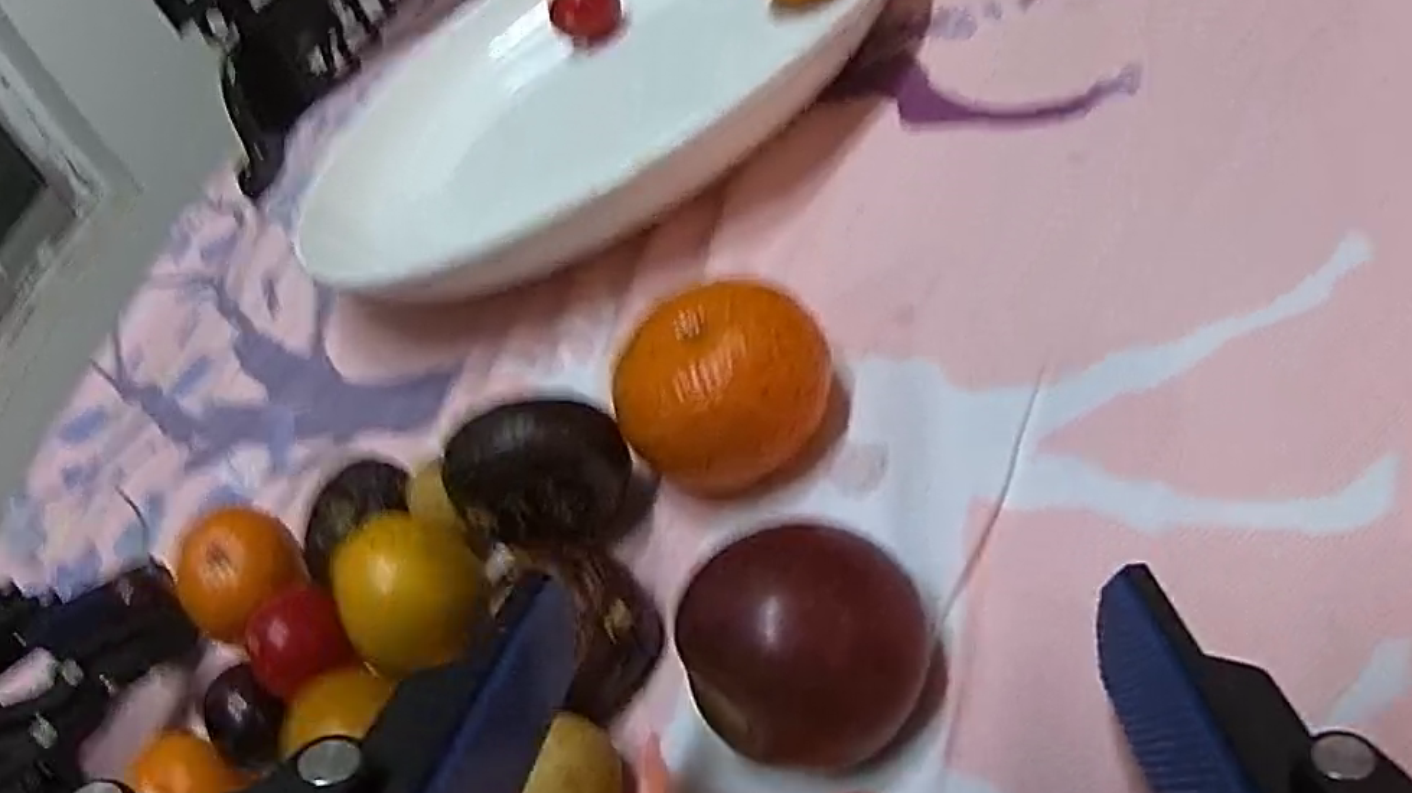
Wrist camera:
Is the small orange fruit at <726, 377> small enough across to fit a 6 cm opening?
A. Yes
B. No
A
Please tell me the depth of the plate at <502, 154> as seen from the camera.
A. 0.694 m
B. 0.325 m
B
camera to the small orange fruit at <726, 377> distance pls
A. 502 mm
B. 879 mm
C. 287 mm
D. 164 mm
D
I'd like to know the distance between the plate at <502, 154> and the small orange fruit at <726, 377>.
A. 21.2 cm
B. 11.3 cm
A
